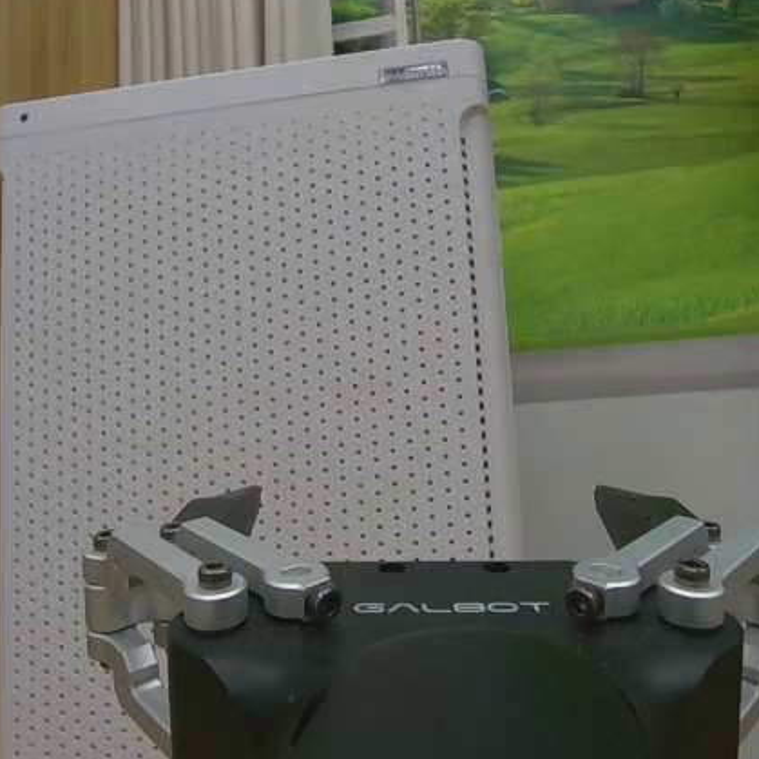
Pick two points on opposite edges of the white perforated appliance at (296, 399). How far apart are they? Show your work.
True size ≈ 54.5 cm
Endpoints: (1, 418), (509, 387)
Size in pixels = sqrt((509 - 1)^2 + (418 - 387)^2) = 509 px
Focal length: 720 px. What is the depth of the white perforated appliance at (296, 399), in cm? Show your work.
Distance = focal length * true size / size in pixels = 720 * 54.5 / 509 = 77.1 cm
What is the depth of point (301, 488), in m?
0.699
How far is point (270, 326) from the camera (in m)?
0.721
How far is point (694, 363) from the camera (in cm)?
114.1
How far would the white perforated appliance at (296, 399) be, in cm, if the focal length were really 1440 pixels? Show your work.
Distance = focal length * true size / size in pixels = 1440 * 54.5 / 509 = 154.2 cm
